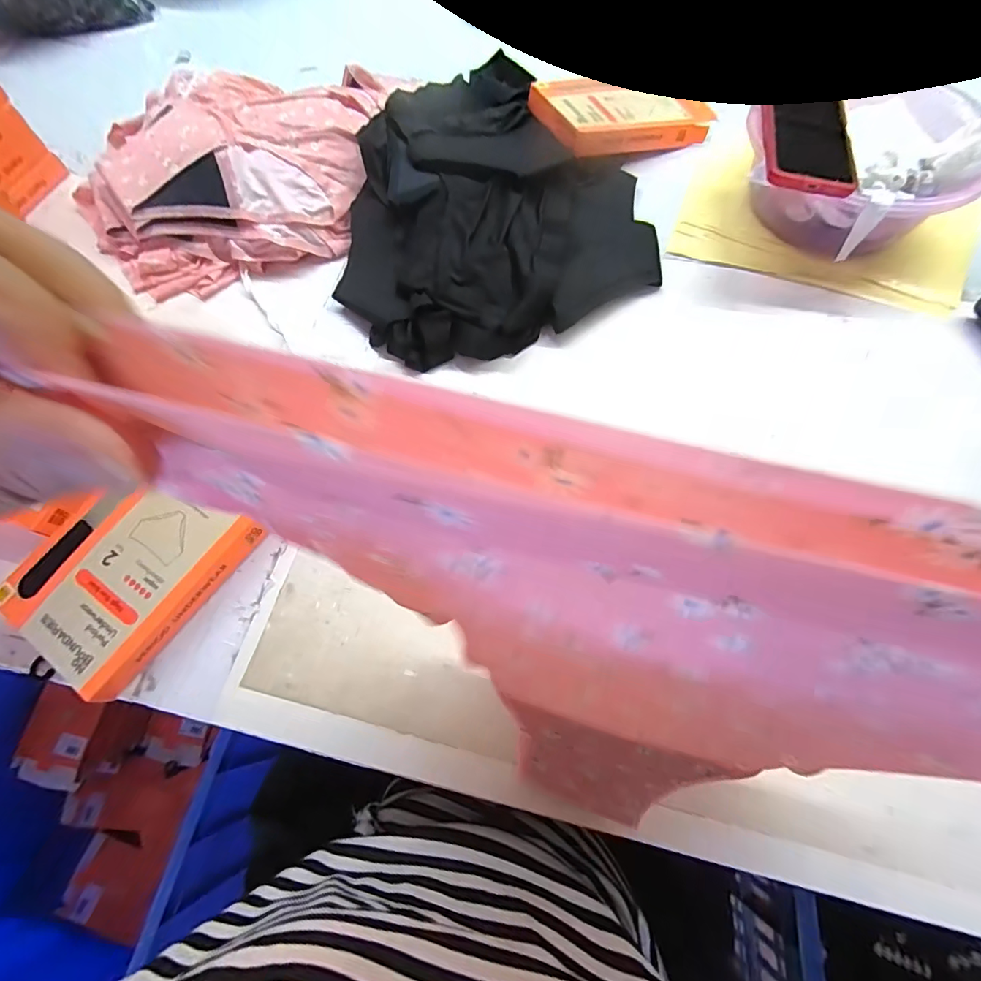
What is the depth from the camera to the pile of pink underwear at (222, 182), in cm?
54.9
